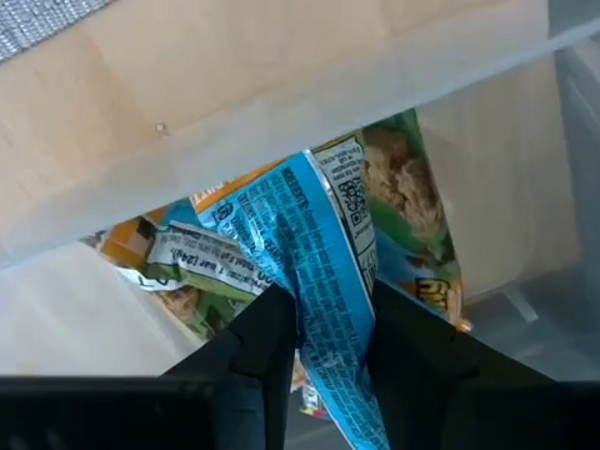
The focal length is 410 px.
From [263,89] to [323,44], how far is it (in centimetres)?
2.6

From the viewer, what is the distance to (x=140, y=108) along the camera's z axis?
14.2 cm

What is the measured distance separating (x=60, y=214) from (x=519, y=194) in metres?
0.188

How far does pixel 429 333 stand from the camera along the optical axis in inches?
2.86

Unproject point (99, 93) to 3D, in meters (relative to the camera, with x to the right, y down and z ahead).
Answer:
(-0.069, -0.045, 0.139)

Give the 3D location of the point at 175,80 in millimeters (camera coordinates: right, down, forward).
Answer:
(-43, -50, 139)

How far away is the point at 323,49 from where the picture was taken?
13.9 cm

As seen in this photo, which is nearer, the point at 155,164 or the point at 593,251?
the point at 155,164

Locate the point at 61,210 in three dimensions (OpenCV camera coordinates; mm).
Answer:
(-93, -6, 157)

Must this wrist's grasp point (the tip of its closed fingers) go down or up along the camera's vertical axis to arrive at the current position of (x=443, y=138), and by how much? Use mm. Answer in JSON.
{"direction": "up", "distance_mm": 54}

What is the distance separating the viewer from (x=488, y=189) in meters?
0.170

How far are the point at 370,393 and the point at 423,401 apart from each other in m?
0.026

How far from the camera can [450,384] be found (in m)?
0.058

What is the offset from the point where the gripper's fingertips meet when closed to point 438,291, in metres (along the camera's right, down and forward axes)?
(0.043, 0.005, 0.044)

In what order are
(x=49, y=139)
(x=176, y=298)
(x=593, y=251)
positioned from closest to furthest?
(x=176, y=298) < (x=49, y=139) < (x=593, y=251)

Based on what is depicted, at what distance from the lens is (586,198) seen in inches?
6.82

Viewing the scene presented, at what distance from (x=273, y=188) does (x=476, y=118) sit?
10.9 cm

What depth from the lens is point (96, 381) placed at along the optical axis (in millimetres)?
35

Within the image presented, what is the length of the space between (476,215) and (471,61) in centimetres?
6.4

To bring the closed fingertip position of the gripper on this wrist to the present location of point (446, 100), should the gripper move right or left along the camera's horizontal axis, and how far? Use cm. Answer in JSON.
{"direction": "right", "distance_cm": 4.5}

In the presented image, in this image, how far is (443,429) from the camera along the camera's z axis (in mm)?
60

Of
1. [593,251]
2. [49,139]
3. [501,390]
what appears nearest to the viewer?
[501,390]

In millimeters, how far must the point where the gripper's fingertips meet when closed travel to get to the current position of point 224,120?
78

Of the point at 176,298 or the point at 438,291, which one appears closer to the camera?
the point at 176,298

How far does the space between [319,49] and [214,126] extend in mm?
46

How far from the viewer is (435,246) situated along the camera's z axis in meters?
0.148
